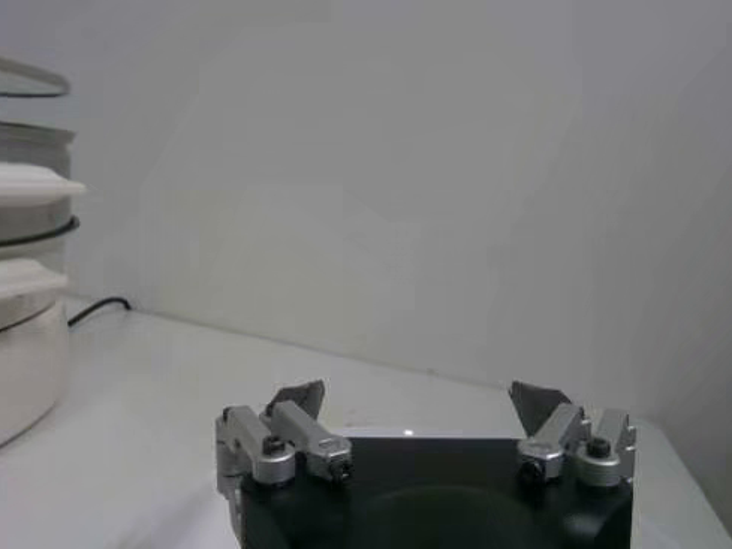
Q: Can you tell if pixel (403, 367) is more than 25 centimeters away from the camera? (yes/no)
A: yes
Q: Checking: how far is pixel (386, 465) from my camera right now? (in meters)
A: roughly 0.154 meters
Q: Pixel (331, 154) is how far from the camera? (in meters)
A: roughly 0.554 meters
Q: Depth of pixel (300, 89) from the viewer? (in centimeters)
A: roughly 55.2 centimeters
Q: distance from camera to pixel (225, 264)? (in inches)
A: roughly 24.3 inches
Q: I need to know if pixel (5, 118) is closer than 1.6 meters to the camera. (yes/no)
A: yes
